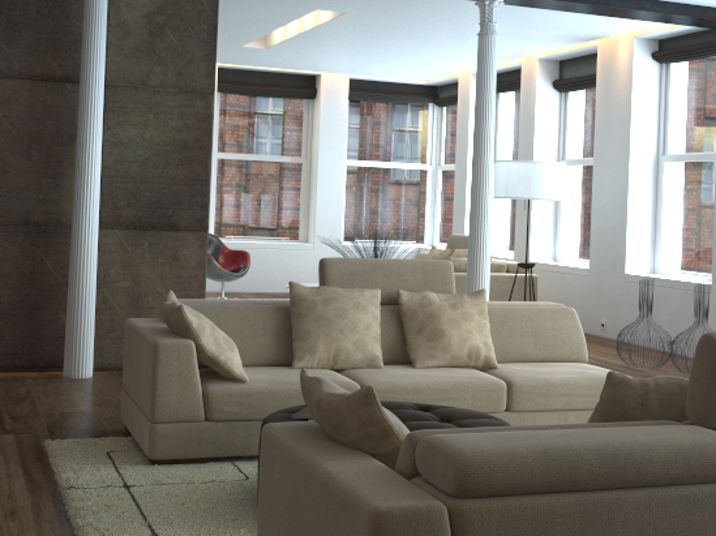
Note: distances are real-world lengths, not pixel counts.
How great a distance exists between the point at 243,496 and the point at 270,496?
1.59m

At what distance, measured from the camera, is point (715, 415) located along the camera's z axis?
308cm

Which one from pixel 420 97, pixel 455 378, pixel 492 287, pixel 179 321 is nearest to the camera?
pixel 179 321

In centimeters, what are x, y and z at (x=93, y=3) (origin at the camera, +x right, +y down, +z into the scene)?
(-179, -179, 784)

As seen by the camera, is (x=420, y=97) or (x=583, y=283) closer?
(x=583, y=283)

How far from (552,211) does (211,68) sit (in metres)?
5.87

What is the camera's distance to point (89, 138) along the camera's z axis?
25.9ft

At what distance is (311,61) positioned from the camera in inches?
566

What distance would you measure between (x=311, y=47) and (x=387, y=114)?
3.55 meters

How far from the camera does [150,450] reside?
539 centimetres

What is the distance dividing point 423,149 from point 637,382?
1364cm

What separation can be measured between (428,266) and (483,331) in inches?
19.9

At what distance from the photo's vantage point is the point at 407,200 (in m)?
16.6

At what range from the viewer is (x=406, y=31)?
37.7 feet

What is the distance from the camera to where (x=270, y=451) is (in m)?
3.37

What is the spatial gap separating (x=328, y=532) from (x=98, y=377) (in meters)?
5.46

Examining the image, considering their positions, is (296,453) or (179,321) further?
(179,321)

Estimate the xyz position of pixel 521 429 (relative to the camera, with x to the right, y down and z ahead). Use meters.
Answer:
(0.42, 0.41, 2.98)

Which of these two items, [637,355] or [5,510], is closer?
[5,510]

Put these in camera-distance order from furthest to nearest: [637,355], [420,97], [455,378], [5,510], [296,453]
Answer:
[420,97] → [637,355] → [455,378] → [5,510] → [296,453]

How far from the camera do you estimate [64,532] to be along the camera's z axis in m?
4.39

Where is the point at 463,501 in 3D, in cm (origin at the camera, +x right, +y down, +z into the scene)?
(24, 52, 264)

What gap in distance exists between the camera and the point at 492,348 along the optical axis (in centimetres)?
629
